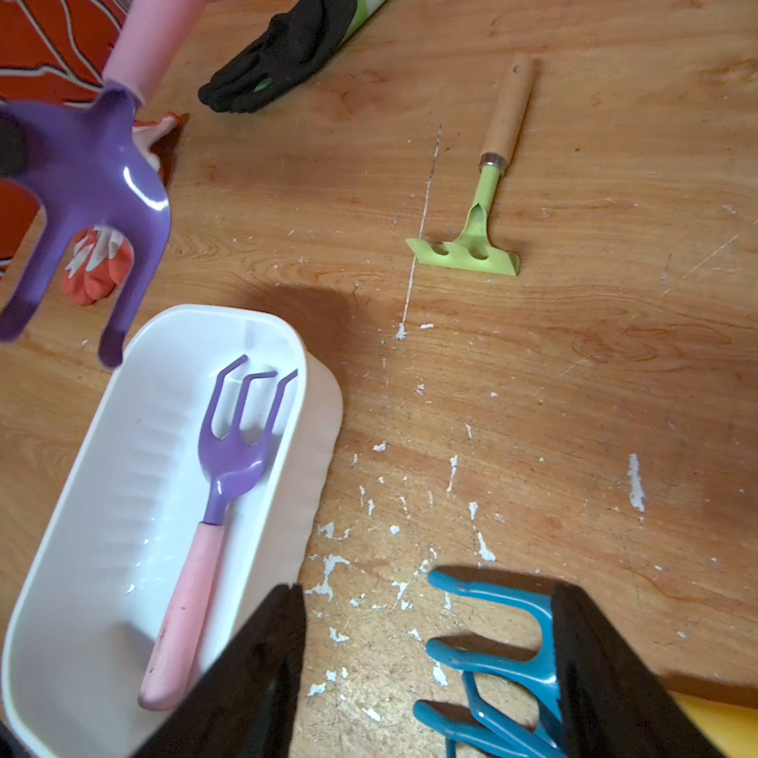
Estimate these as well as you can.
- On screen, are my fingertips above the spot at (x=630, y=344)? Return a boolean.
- False
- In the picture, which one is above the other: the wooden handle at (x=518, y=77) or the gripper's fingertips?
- The wooden handle at (x=518, y=77)
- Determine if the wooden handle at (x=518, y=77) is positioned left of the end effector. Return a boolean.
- False
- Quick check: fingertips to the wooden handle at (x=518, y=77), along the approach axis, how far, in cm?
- 31.9cm
